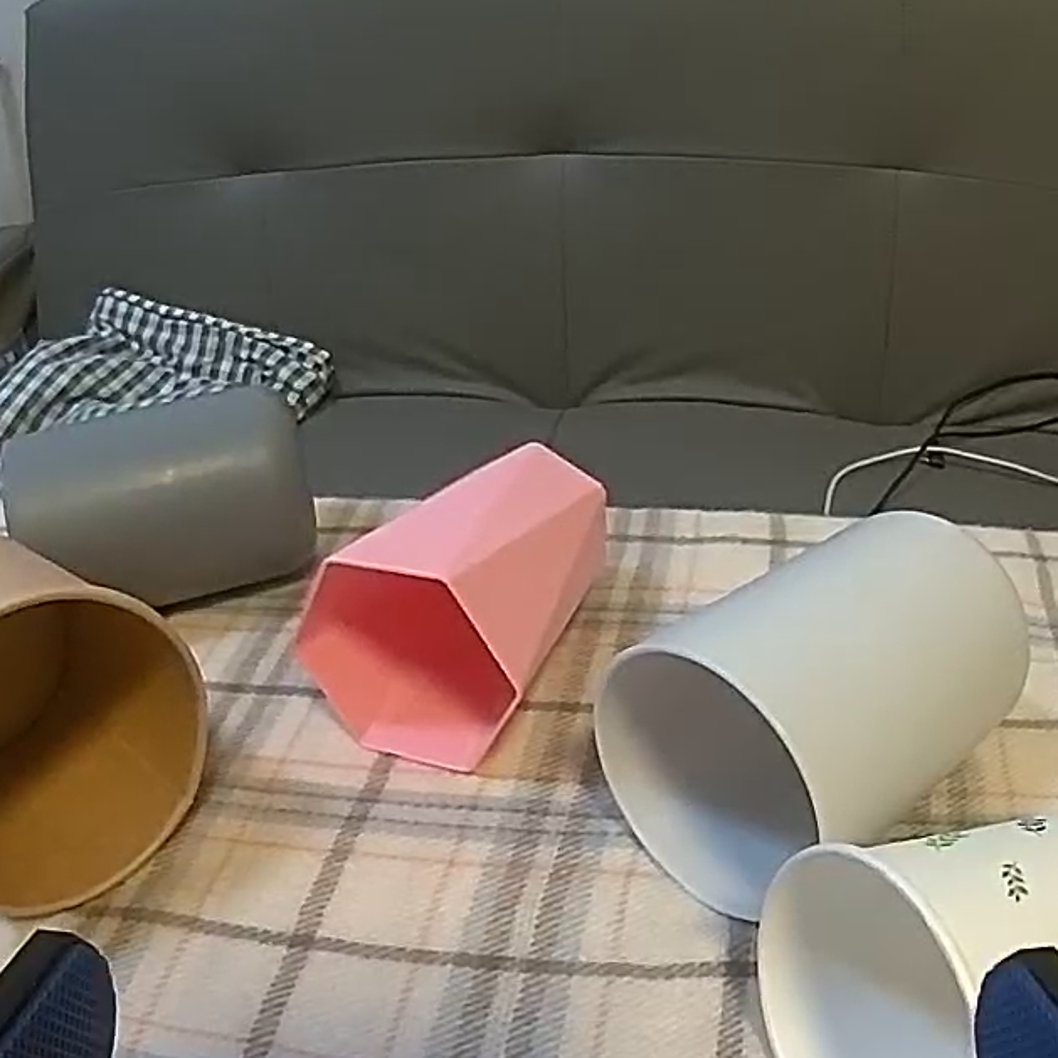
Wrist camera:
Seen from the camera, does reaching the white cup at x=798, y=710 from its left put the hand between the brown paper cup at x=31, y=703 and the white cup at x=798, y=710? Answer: Yes
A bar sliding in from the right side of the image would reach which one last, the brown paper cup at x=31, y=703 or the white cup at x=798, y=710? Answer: The brown paper cup
